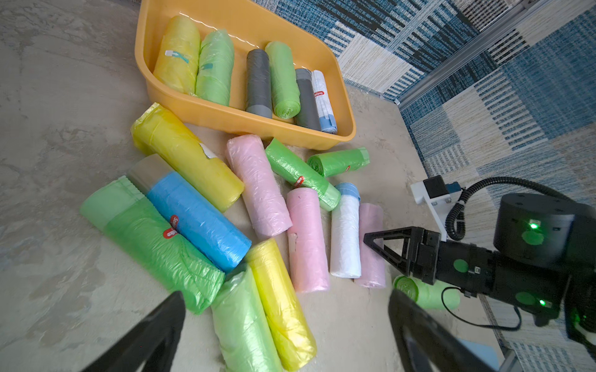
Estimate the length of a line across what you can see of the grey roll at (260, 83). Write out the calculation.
True span ≈ 3.8 cm
Edge pixels: (247, 83), (270, 83)
Span in the image = 270 - 247 = 23 px
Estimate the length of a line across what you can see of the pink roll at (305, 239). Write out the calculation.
True span ≈ 4.8 cm
Edge pixels: (288, 241), (323, 238)
Span in the image = √((323 - 288)² + (241 - 238)²) = 35 px
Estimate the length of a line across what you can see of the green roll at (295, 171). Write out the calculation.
True span ≈ 14.4 cm
Edge pixels: (266, 148), (337, 205)
Span in the image = √((337 - 266)² + (205 - 148)²) = 91 px
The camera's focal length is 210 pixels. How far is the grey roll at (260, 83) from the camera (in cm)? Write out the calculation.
Depth = focal length × true span / span in the image = 210 × 3.8 / 23 = 34.7 cm
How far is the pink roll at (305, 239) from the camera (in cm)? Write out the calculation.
Depth = focal length × true span / span in the image = 210 × 4.8 / 35 = 28.8 cm
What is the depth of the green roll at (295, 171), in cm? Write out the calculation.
Depth = focal length × true span / span in the image = 210 × 14.4 / 91 = 33.2 cm
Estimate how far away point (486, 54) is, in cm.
56.5
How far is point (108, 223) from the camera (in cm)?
18.5
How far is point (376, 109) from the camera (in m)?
0.629
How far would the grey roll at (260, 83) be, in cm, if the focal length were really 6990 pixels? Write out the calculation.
Depth = focal length × true span / span in the image = 6990 × 3.8 / 23 = 1154.9 cm
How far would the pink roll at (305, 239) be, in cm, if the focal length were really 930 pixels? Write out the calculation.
Depth = focal length × true span / span in the image = 930 × 4.8 / 35 = 127.5 cm
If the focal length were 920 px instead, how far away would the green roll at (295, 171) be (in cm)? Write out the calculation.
Depth = focal length × true span / span in the image = 920 × 14.4 / 91 = 145.6 cm
